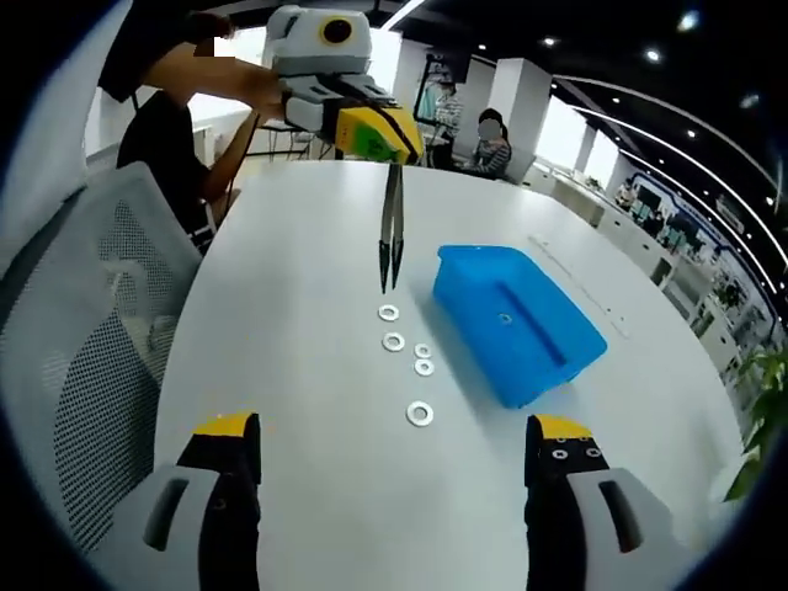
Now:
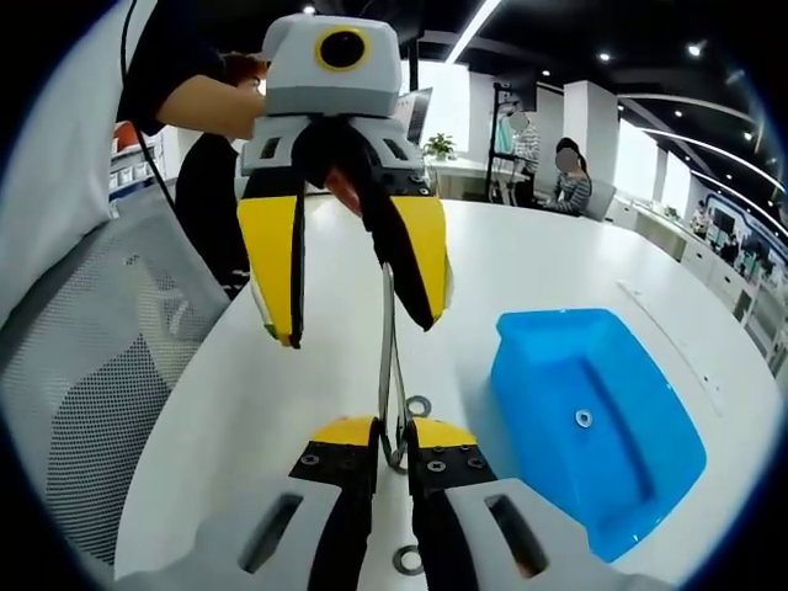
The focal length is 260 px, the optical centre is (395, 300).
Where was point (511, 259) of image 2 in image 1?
[437, 212]
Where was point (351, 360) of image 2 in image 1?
[330, 286]
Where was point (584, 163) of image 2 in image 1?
[505, 132]
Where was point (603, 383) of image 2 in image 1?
[518, 298]
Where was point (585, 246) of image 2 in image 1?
[501, 205]
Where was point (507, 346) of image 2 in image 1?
[446, 268]
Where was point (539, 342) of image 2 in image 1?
[468, 267]
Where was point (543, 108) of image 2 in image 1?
[472, 79]
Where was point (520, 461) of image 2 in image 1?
[468, 342]
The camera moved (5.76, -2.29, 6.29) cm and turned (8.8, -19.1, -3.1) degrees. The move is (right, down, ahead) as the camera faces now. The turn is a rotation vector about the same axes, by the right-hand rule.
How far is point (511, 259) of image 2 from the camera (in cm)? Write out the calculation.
Same point in image 1: (437, 212)
Lens distortion: too large to triangulate
Estimated depth ≈ 37.2 cm
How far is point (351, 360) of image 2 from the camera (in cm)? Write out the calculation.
Same point in image 1: (330, 286)
Lens distortion: small
Corrected for the turn = (330, 286) rotated by (-8.8, 19.1, 3.1) degrees = (418, 325)
Parallax in x = 418 - 351 = 67 px
Pixels from centre = 418 - 395 = 23 px
Depth = (focal length * move right - pixels from centre * move ahead) / parallax = (260 * 5.76 - 23 * 6.29) / 67 = (1497.6 - 144.67) / 67 = 1352.93 / 67 = 20.2 cm
